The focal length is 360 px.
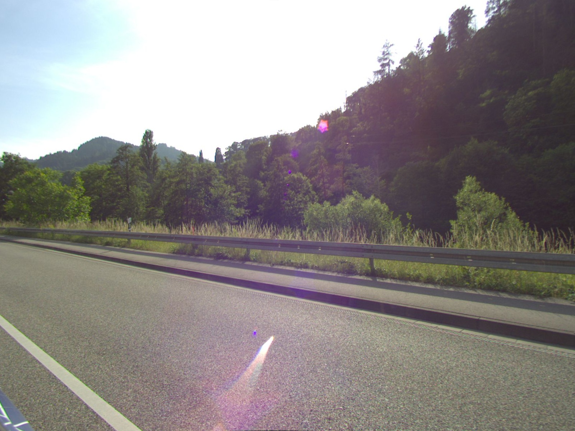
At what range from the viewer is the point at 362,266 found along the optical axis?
8.03 m

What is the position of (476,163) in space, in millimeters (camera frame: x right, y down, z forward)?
(30403, -8172, 58783)

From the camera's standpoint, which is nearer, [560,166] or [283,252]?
[283,252]

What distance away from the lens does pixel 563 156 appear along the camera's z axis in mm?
53126

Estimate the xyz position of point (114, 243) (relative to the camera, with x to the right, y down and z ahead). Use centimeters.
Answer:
(-807, 128, 1647)

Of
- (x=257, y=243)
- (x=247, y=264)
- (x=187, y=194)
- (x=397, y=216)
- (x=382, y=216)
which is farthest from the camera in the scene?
(x=187, y=194)

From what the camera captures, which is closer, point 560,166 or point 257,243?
point 257,243

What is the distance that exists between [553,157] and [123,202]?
63486mm

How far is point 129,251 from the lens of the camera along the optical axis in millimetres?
14095

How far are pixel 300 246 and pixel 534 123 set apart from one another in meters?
77.5

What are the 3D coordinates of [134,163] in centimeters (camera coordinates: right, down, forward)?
(-2389, -791, 5523)

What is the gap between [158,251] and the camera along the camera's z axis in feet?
44.7

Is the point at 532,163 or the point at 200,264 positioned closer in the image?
the point at 200,264

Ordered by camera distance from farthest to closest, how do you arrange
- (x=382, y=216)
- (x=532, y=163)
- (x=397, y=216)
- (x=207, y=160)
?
1. (x=532, y=163)
2. (x=207, y=160)
3. (x=382, y=216)
4. (x=397, y=216)

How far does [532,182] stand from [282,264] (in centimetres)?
5977

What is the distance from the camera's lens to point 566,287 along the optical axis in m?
5.66

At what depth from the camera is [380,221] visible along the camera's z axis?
24782 mm

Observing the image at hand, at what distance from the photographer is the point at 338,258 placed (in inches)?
348

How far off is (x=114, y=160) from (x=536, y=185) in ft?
215

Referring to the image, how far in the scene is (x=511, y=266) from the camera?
256 inches

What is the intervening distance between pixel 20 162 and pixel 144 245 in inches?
1578

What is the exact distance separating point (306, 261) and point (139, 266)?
17.6 feet

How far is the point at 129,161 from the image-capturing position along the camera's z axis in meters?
56.8
